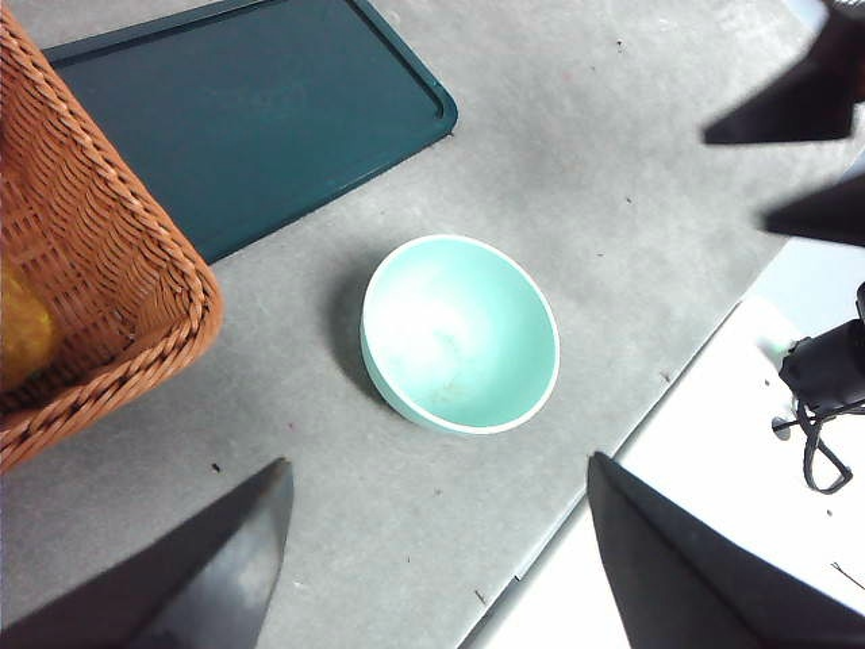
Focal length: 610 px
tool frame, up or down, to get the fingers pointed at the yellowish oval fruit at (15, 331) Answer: down
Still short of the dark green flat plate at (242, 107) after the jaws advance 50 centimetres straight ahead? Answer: no
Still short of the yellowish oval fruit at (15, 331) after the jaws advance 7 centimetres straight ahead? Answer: yes
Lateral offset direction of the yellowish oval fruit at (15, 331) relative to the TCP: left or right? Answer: left
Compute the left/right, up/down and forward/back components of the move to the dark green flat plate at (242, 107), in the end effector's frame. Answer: left: 13.3 centimetres, up: 6.3 centimetres, forward: 32.6 centimetres
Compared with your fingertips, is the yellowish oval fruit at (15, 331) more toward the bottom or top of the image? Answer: top
